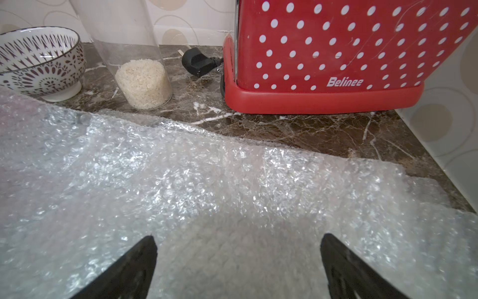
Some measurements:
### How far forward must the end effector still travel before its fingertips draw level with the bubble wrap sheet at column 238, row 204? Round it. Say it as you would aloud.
three centimetres

